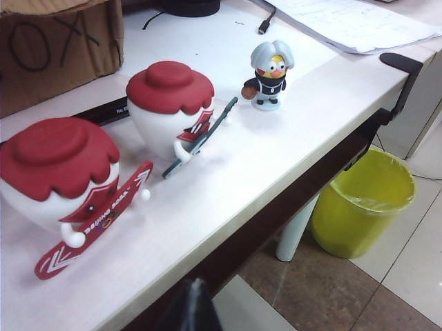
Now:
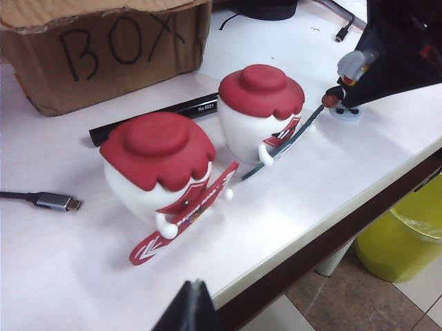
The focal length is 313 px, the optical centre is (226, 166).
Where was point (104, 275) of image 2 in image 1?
[15, 294]
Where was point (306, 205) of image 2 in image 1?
[228, 195]
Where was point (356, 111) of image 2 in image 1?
[275, 100]
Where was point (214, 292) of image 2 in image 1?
[133, 294]
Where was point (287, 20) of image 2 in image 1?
[211, 16]
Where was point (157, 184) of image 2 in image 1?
[52, 193]
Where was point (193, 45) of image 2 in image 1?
[108, 47]
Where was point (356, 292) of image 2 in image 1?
[316, 272]
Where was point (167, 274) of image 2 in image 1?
[83, 284]
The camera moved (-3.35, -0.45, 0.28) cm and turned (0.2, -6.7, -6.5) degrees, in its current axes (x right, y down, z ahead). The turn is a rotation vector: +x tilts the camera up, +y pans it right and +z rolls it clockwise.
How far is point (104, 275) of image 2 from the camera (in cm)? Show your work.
Match in image 1: (15, 294)
Lens distortion: small
Without the rotation = (15, 294) rotated by (-0.2, 6.7, 6.5) degrees = (52, 265)
Parallax in x = 52 - 104 = -52 px
Pixels from centre = 52 - 226 = -174 px
Depth = (focal length * move right - pixels from centre * move ahead) / parallax = (313 * (-3.35) - (-174) * 0.28) / (-52) = (-1048.55 - (-48.72)) / (-52) = -999.83 / (-52) = 19.2 cm
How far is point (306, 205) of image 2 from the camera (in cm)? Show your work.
Match in image 1: (228, 195)
Lens distortion: small
Without the rotation = (228, 195) rotated by (-0.2, 6.7, 6.5) degrees = (261, 198)
Parallax in x = 261 - 306 = -45 px
Pixels from centre = 261 - 226 = 35 px
Depth = (focal length * move right - pixels from centre * move ahead) / parallax = (313 * (-3.35) - 35 * 0.28) / (-45) = (-1048.55 - 9.8) / (-45) = -1058.35 / (-45) = 23.5 cm
